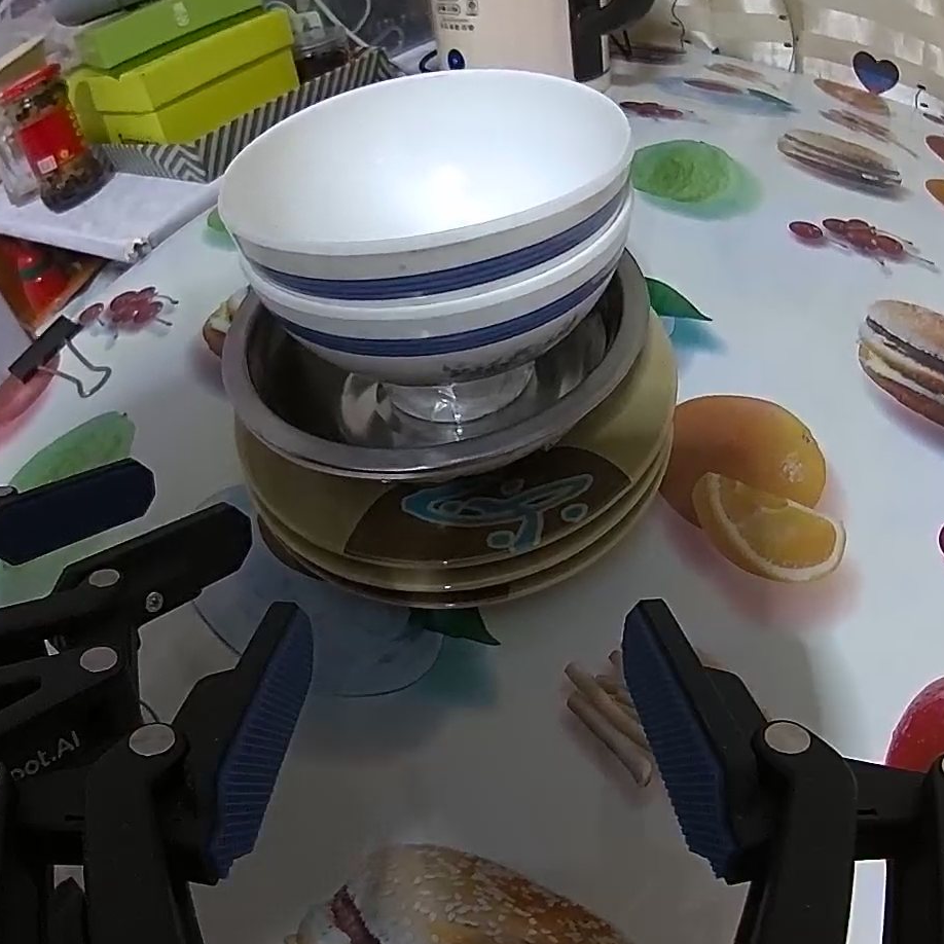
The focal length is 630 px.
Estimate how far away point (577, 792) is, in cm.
14.8
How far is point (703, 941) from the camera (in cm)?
11.5
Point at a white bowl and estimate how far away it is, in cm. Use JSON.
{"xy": [472, 333], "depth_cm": 14.0}
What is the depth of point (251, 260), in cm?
14.2
